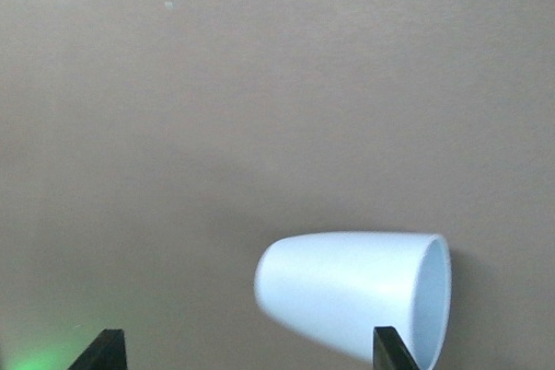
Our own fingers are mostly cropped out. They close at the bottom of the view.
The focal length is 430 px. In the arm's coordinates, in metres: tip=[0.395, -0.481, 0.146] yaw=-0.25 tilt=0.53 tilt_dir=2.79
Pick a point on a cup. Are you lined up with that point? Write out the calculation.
Cup: pixel (332, 286)
Going straight down, the gripper lands at: (334, 301)
Gap right in the image ~ -0.002 m
Gap up in the image ~ 0.008 m
Image right, in the arm's axes = (cos(yaw), sin(yaw)) = (cos(-0.25), sin(-0.25)) = (0.969, -0.247)
Image up, in the arm's axes = (-sin(yaw), cos(yaw)) = (0.247, 0.969)
Move = gap right * image right + gap up * image up = -0.002 * (0.969, -0.247) + 0.008 * (0.247, 0.969) = (0.000, 0.008) m
Goal = tip + move = (0.395, -0.481) + (0.000, 0.008) = (0.395, -0.473) m
Length of the move = sqrt(0.000**2 + 0.008**2) = 0.008 m
Lined up (within 0.02 m)? 0.008 < 0.02, so yes
